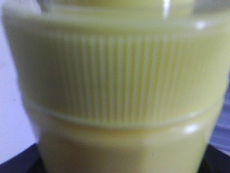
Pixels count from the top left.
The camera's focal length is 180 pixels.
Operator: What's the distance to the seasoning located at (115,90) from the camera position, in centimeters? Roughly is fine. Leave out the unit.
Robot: 6
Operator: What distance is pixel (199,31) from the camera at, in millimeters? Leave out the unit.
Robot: 82
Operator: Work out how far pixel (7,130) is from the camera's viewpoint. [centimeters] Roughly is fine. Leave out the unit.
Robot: 33
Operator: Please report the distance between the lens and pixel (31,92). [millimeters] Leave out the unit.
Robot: 70
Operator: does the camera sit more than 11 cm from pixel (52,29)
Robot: Nope.
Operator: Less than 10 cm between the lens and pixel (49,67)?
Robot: Yep.
